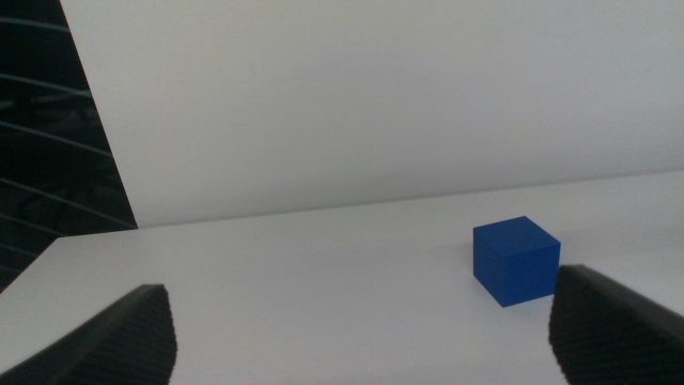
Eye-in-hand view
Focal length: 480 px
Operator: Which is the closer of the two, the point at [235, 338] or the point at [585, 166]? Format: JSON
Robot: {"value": "point at [235, 338]"}
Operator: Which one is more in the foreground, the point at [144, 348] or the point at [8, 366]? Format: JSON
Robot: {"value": "point at [144, 348]"}
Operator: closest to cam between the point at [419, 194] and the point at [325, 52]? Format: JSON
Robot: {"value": "point at [325, 52]"}
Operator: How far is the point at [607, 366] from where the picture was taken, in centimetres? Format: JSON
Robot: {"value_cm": 9.7}
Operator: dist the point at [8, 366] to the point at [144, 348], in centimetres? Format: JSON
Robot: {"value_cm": 39.6}
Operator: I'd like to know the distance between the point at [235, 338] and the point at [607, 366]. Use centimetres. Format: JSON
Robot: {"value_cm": 35.2}
